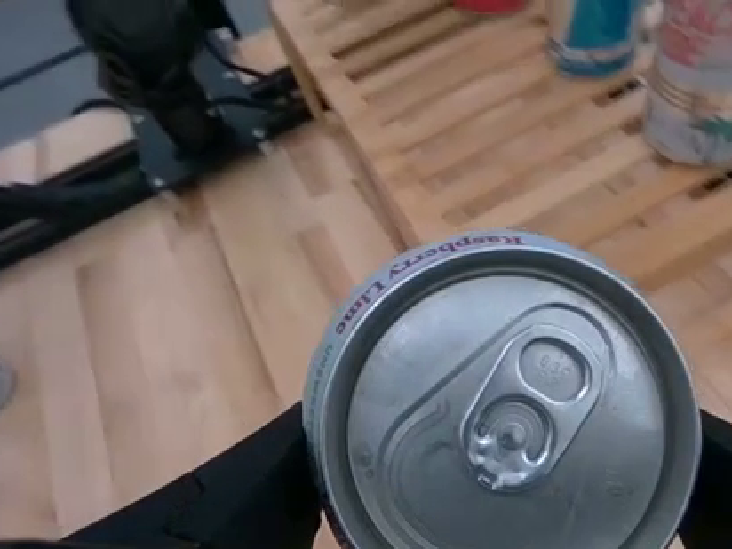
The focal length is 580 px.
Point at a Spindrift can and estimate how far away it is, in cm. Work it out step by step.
Position in the image: (503, 409)
Edges: (319, 479), (690, 382)
Apparent span = sqrt((690 - 319)^2 + (479 - 382)^2) = 383 px
True span ≈ 5.9 cm
Depth = focal length * true span / apparent span = 580 * 5.9 / 383 = 8.9 cm
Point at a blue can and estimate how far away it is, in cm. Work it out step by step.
Position in the image: (588, 50)
Edges: (549, 38), (636, 38)
Apparent span = 636 - 549 = 87 px
True span ≈ 4.6 cm
Depth = focal length * true span / apparent span = 580 * 4.6 / 87 = 30.7 cm
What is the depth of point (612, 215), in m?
0.28
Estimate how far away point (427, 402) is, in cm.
8.8
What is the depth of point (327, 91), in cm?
36.5
